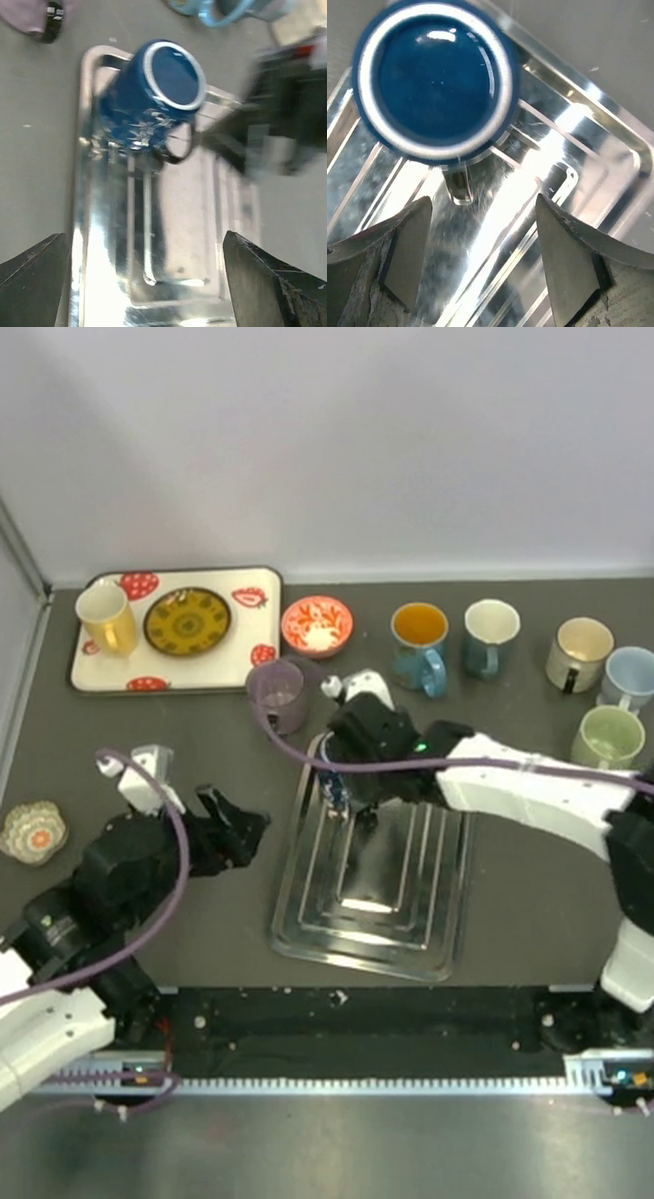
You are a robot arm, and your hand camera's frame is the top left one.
fingertip-to-mug at pixel (151, 95) distance (meters) ... 0.177
